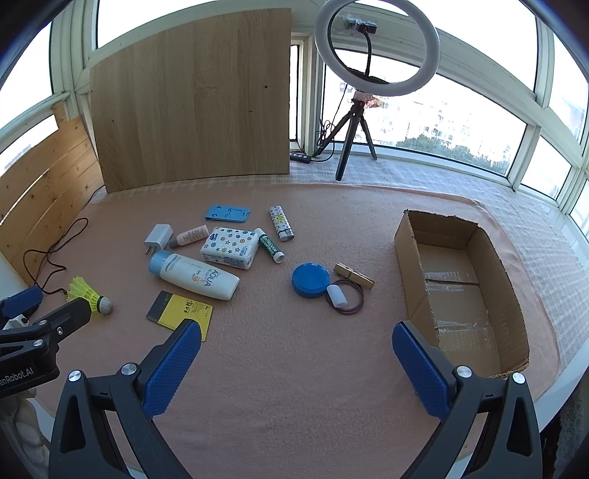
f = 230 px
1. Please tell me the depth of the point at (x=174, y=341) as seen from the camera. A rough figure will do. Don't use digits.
Eight centimetres.
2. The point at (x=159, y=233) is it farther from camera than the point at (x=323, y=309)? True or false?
True.
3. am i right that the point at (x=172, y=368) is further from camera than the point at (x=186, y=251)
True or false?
False.
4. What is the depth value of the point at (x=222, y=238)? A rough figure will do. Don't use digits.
Thirty-two centimetres.
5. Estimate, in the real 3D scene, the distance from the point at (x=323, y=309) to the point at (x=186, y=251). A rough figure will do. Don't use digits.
Twenty-three centimetres.
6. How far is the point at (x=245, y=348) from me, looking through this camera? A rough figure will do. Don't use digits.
Twenty-four centimetres.
